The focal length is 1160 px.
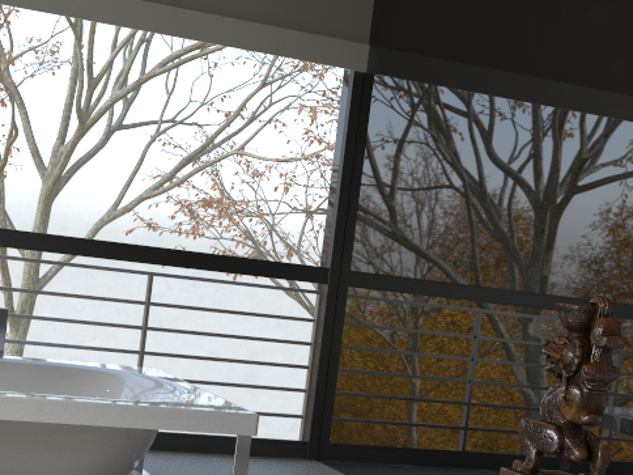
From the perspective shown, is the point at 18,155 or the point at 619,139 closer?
the point at 619,139

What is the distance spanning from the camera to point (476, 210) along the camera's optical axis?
17.4 feet

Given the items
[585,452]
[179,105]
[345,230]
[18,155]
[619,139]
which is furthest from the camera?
[179,105]

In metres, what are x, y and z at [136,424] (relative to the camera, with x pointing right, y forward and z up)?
(-0.64, 4.09, -0.67)

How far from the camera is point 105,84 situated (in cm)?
1830

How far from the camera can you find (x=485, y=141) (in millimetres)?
5321

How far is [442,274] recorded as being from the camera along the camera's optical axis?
18.1 ft

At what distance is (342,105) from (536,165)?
649 centimetres

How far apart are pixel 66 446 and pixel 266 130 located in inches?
179

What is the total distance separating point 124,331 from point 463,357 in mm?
3086

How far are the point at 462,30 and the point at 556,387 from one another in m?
3.91

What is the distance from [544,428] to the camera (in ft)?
6.25

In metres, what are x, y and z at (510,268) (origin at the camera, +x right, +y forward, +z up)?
(0.82, 5.01, -0.14)

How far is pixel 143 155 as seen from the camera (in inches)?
760

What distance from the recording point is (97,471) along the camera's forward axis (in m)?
4.35

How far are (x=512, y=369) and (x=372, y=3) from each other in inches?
99.0

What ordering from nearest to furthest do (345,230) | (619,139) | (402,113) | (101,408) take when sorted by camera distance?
(101,408) < (619,139) < (402,113) < (345,230)

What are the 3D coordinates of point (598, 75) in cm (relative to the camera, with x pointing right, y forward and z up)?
(109, 465, 63)

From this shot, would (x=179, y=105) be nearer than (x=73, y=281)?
No

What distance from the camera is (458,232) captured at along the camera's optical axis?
17.8ft

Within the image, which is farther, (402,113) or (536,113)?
(402,113)

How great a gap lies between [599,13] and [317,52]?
79.9 inches

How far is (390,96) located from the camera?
622cm
